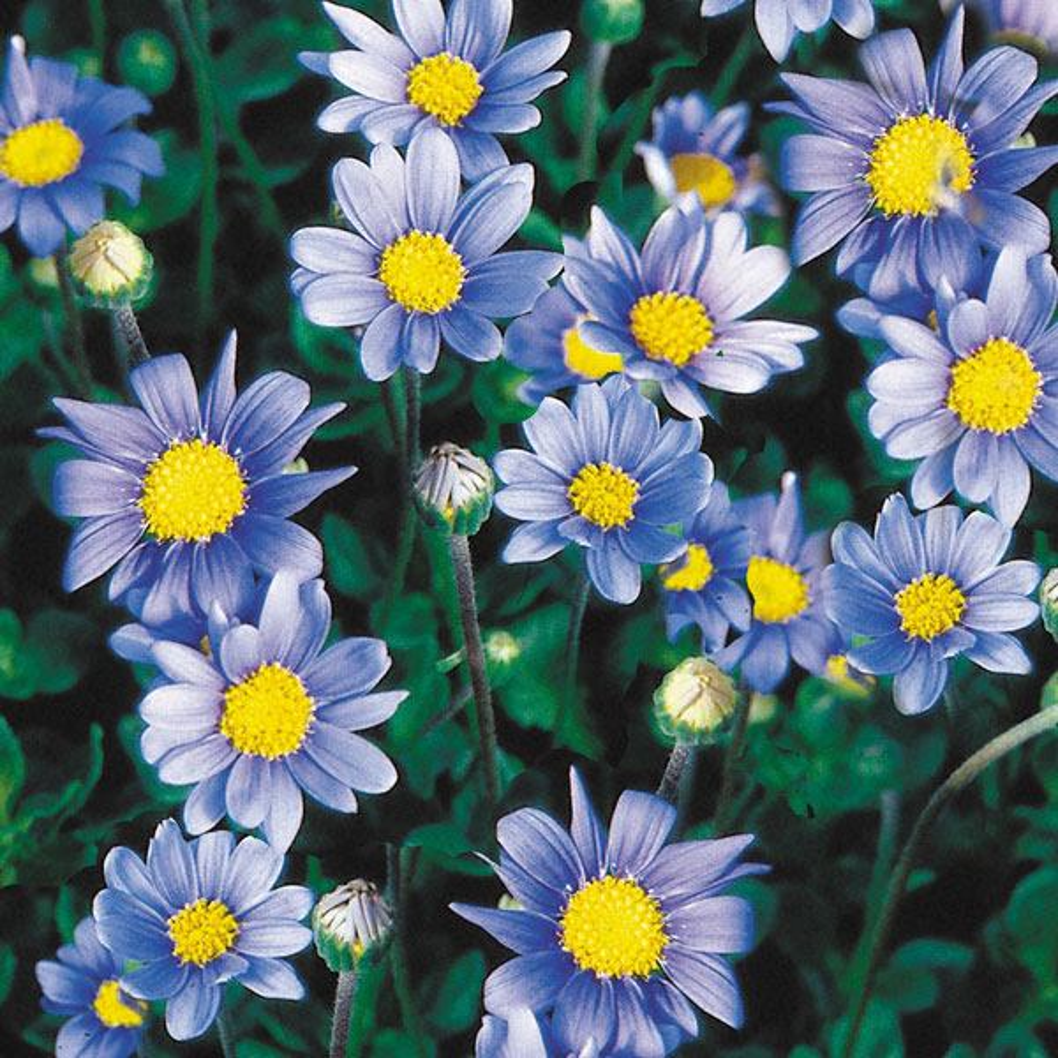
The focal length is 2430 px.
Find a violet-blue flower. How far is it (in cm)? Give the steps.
Position in the image: (603, 484)
Edge pixels: (505, 514), (706, 455)
Apparent size = √((706 − 505)² + (514 − 455)²) = 209 px
True size ≈ 2.3 cm
Distance from the camera = focal length × true size / apparent size = 2430 × 2.3 / 209 = 26.7 cm
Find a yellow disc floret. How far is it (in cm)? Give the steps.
Position in the image: (193, 491)
Edge pixels: (145, 517), (237, 468)
Apparent size = √((237 − 145)² + (517 − 468)²) = 104 px
True size ≈ 1.2 cm
Distance from the camera = focal length × true size / apparent size = 2430 × 1.2 / 104 = 28.0 cm
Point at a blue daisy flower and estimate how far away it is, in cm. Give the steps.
Position in the image: (618, 924)
Edge pixels: (494, 868), (737, 988)
Apparent size = √((737 − 494)² + (988 − 868)²) = 271 px
True size ≈ 2.9 cm
Distance from the camera = focal length × true size / apparent size = 2430 × 2.9 / 271 = 26.0 cm
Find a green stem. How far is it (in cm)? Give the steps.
Position in the image: (476, 658)
Edge pixels: (459, 535), (494, 810)
Apparent size = √((494 − 459)² + (810 − 535)²) = 277 px
True size ≈ 3.0 cm
Distance from the camera = focal length × true size / apparent size = 2430 × 3.0 / 277 = 26.3 cm
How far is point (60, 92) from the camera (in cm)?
29.7
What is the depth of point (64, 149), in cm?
29.4
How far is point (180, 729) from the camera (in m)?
0.258
